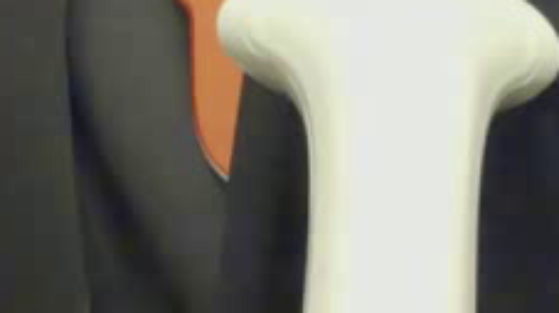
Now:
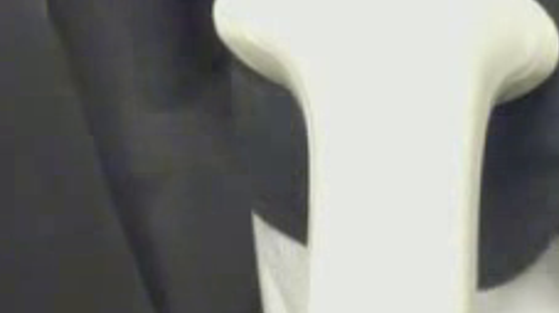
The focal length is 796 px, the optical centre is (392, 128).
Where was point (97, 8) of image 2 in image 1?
out of view
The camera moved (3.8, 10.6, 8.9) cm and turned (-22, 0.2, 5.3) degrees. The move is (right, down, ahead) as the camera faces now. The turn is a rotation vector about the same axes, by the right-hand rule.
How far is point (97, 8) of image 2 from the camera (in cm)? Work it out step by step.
Match in image 1: out of view, so can't triangulate
Depth: about 83.3 cm
